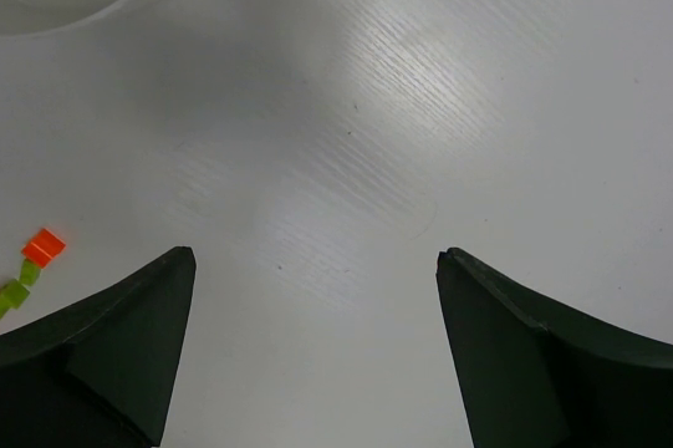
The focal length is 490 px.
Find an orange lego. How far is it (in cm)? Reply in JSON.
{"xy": [45, 247], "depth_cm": 28.0}
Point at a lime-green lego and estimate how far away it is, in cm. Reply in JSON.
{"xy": [29, 275], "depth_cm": 28.2}
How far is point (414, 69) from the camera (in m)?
0.256
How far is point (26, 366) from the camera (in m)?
0.065
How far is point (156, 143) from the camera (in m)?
0.263
